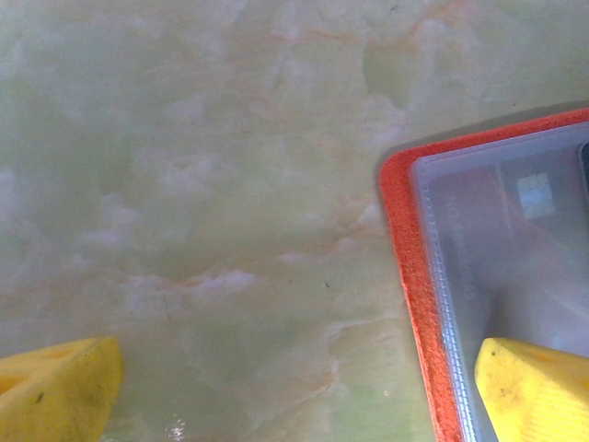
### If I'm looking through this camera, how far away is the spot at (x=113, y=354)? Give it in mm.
91mm

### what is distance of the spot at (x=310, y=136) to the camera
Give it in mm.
100mm

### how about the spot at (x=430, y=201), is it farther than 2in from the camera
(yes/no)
Yes

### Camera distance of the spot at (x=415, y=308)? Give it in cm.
9.9cm

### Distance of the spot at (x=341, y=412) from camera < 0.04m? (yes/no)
No

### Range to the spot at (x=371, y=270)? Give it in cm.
10.0cm

